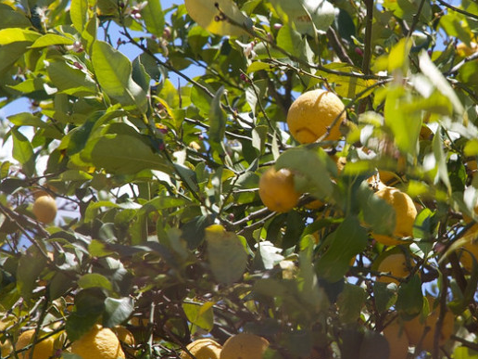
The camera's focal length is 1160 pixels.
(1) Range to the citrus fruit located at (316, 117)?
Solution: ~1371 millimeters
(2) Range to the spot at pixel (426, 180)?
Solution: ~1077 millimeters
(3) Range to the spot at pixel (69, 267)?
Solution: ~1410 millimeters
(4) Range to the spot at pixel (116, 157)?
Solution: ~1352 millimeters
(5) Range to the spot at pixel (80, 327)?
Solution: ~1361 millimeters
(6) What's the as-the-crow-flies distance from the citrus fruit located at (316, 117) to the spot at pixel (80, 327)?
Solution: ~371 millimeters
